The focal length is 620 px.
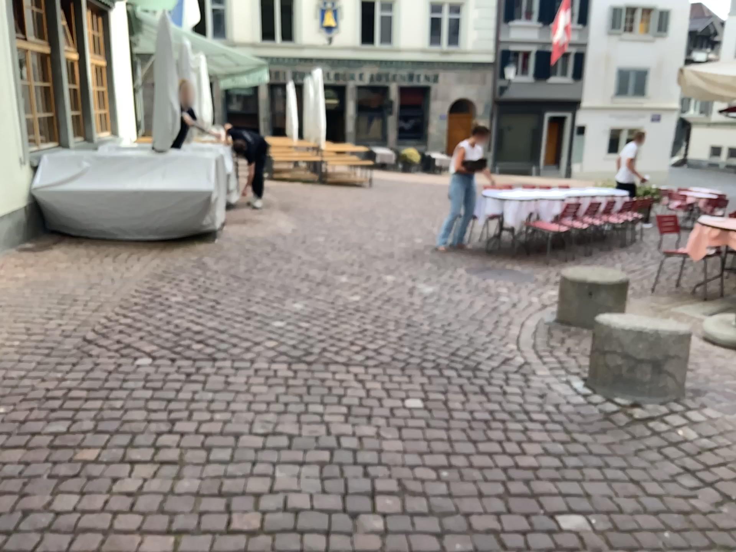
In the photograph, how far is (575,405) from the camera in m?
3.23

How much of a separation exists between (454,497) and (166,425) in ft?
4.30

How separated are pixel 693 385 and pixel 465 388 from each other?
1.32 metres

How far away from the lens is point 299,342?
398 cm

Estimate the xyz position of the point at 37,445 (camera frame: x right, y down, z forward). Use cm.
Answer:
(-135, 70, 257)

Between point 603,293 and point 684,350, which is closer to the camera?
point 684,350

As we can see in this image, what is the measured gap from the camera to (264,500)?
2256 millimetres

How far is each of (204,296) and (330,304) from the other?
3.28 ft

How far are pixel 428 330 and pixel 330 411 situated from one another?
1.56m

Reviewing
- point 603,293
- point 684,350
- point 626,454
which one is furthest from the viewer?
point 603,293

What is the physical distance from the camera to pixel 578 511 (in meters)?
2.28

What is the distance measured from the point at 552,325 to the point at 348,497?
2.95 meters

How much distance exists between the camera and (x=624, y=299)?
473 centimetres

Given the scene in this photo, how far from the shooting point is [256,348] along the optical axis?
12.5 ft

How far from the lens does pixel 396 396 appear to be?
10.7ft

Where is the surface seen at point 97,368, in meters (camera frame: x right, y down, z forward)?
(-1.44, 0.50, 3.36)

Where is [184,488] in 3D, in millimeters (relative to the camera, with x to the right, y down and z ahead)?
(-663, 792, 2301)

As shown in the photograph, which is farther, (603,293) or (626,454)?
(603,293)

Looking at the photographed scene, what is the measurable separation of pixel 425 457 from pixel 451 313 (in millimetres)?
2352

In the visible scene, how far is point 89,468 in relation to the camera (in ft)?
7.91

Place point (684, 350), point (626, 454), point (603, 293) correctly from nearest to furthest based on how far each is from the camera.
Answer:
point (626, 454) → point (684, 350) → point (603, 293)

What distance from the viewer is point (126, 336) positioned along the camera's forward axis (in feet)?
12.7

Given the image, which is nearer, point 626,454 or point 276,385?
point 626,454
